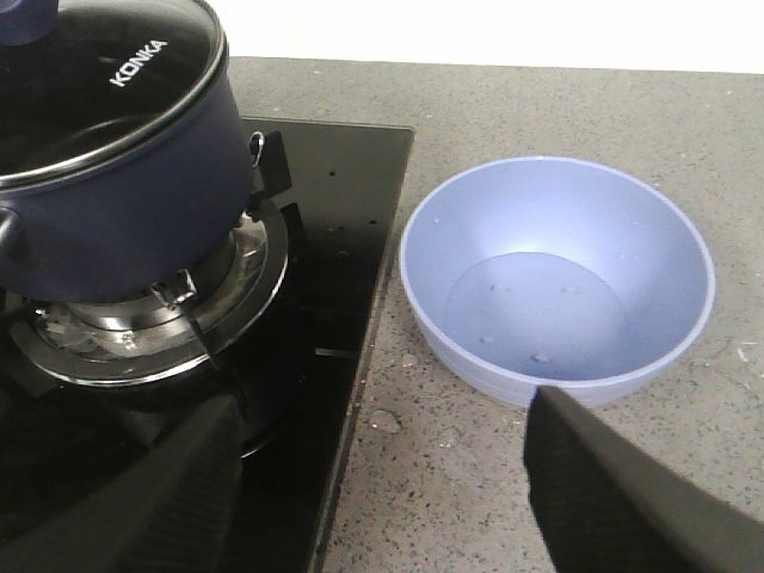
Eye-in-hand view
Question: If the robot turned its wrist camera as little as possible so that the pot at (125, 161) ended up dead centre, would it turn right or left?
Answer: left

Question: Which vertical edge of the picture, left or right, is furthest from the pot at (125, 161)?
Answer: right

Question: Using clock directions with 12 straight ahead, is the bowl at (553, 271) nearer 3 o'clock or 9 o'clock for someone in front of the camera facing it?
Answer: 9 o'clock

